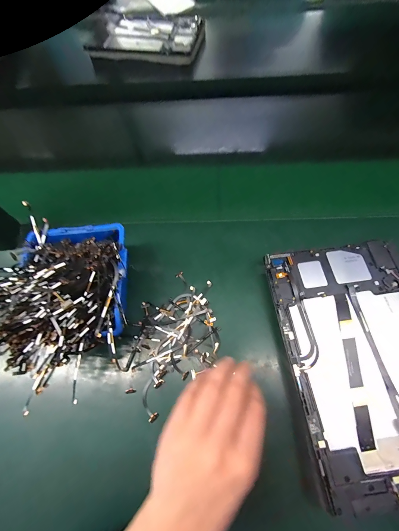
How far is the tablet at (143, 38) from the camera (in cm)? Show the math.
Edges: (84, 44), (200, 47)
True size: about 26.6 cm
Apparent size = sqrt((200 - 84)^2 + (47 - 44)^2) = 116 px
Focal length: about 240 px
Distance = focal length * true size / apparent size = 240 * 26.6 / 116 = 55.0 cm
